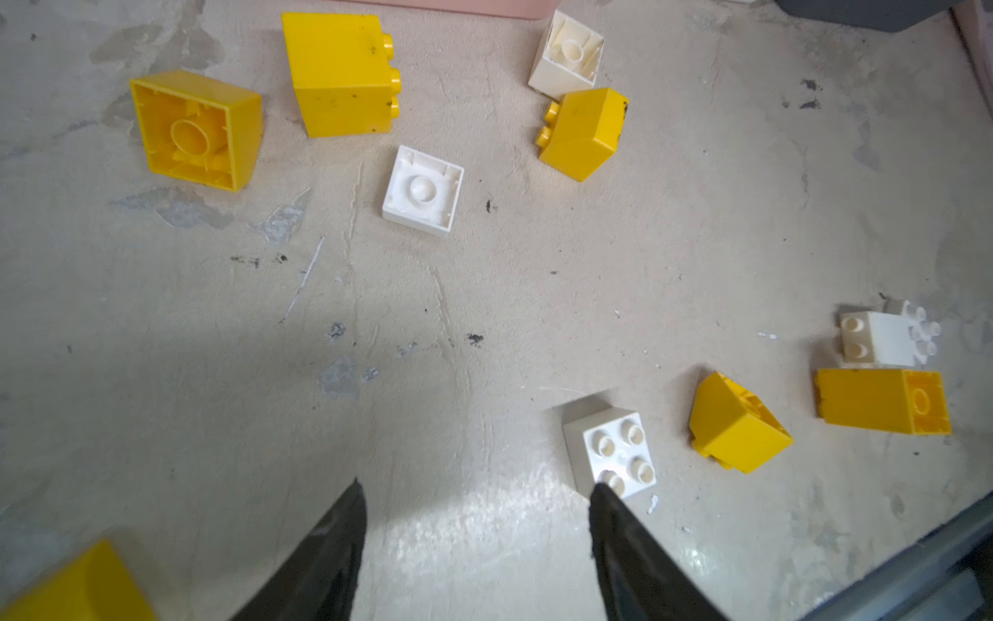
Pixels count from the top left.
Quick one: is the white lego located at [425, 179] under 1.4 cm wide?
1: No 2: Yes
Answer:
1
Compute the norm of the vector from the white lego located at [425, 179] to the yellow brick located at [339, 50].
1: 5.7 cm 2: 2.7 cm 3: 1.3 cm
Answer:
1
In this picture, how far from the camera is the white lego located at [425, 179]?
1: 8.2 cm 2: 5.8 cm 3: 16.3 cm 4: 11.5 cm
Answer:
3
